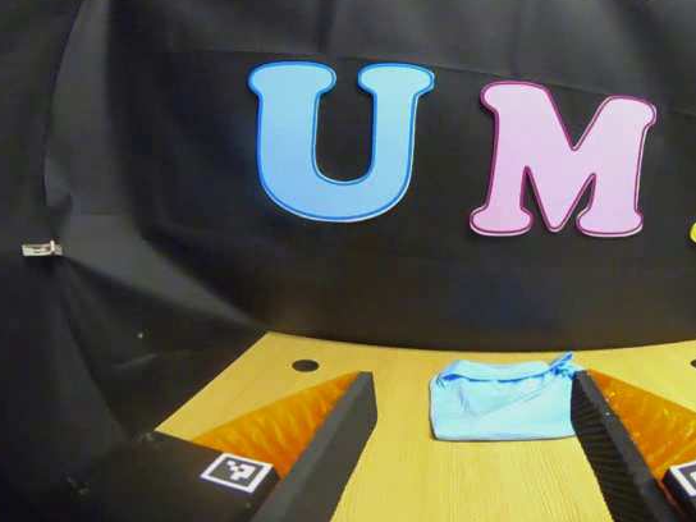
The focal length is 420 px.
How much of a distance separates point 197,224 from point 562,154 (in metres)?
0.759

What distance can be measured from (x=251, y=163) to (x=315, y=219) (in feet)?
0.587

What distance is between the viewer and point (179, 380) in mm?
853

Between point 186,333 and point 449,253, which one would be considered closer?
point 449,253

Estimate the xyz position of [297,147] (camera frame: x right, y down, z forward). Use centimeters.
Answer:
(-10.2, -23.2, 73.9)

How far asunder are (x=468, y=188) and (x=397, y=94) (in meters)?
0.239

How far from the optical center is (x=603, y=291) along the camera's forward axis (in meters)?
0.734

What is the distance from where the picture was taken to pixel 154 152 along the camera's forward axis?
82.0cm

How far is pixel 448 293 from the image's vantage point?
813 mm

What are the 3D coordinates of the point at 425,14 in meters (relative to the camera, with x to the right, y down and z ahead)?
(0.114, -0.515, 0.624)

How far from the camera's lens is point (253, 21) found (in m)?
0.686

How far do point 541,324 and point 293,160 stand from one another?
635 mm

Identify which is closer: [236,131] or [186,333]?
[236,131]

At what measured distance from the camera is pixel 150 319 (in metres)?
0.884

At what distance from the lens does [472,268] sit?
0.776 m

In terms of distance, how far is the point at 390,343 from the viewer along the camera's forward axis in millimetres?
913

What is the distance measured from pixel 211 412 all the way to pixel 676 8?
1269 mm

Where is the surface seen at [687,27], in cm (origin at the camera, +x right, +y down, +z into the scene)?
(66.4, -53.7, 48.4)

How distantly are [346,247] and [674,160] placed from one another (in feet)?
2.292

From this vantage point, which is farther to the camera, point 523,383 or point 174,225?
point 174,225

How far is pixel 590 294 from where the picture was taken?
74.3cm
